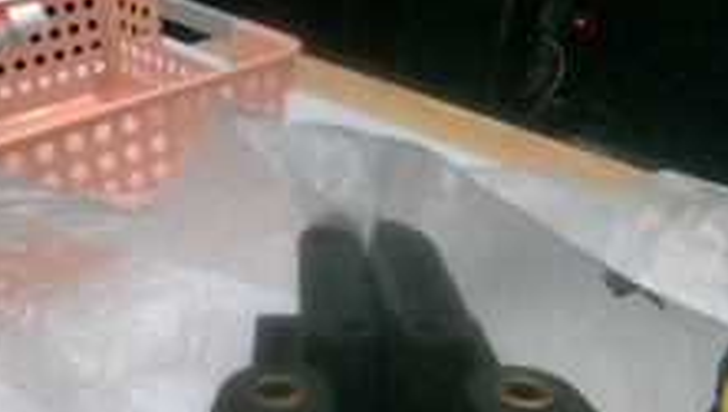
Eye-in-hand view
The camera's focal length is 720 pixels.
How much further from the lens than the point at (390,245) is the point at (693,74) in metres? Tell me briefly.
Around 1.7 metres, I think.
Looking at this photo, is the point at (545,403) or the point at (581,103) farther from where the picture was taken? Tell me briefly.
The farther one is the point at (581,103).
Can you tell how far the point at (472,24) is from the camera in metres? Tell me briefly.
1.8 metres.
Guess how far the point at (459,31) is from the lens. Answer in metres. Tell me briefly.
Roughly 1.8 metres from the viewpoint.
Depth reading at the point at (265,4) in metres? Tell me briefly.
About 1.5 metres.
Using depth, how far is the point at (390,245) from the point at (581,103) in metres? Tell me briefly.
Close to 2.1 metres.
